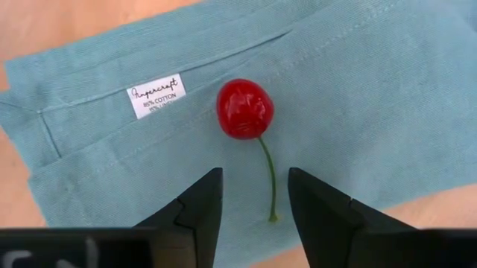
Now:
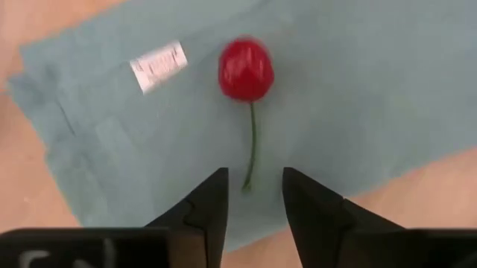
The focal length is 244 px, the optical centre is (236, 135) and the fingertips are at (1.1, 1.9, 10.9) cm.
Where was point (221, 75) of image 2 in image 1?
[220, 112]
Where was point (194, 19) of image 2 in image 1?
[195, 52]
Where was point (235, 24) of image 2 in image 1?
[236, 61]
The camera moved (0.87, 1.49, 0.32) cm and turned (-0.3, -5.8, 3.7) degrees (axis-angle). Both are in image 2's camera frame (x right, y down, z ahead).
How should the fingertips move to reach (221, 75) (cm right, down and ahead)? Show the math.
Match in image 1: (220, 112)
Lens distortion: small
Corrected for the turn = (220, 112) rotated by (0.3, 5.8, -3.7) degrees = (243, 111)
Parallax in y = 111 - 75 = 36 px
Pixels from centre = 111 - 135 = -24 px
Depth = (focal length * move down - pixels from centre * move ahead) / parallax = (244 * 1.49 - (-24) * 0.32) / 36 = (363.56 - (-7.68)) / 36 = 371.24 / 36 = 10.3 cm
Right of the camera = (x - centre x) * depth / focal length = (221 - 236) * 10.3 / 244 = -0.6 cm
Down from the camera = (y - centre y) * depth / focal length = (75 - 135) * 10.3 / 244 = -2.5 cm
Offset = (right, down, depth) - fingertips = (-0.6, -2.5, 10.3) - (1.1, 1.9, 10.9) = (-1.7, -4.4, -0.6) cm
If I closed now, would that point be between the fingertips? no
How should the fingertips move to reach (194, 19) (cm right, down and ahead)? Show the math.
Match in image 1: (195, 52)
Lens distortion: small
Corrected for the turn = (195, 52) rotated by (0.3, 5.8, -3.7) degrees = (215, 54)
Parallax in y = 54 - 19 = 35 px
Pixels from centre = 54 - 135 = -81 px
Depth = (focal length * move down - pixels from centre * move ahead) / parallax = (244 * 1.49 - (-81) * 0.32) / 35 = (363.56 - (-25.92)) / 35 = 389.48 / 35 = 11.1 cm
Right of the camera = (x - centre x) * depth / focal length = (194 - 236) * 11.1 / 244 = -1.9 cm
Down from the camera = (y - centre y) * depth / focal length = (19 - 135) * 11.1 / 244 = -5.3 cm
Offset = (right, down, depth) - fingertips = (-1.9, -5.3, 11.1) - (1.1, 1.9, 10.9) = (-3.0, -7.2, 0.2) cm
If I closed now, would that point be between the fingertips? no
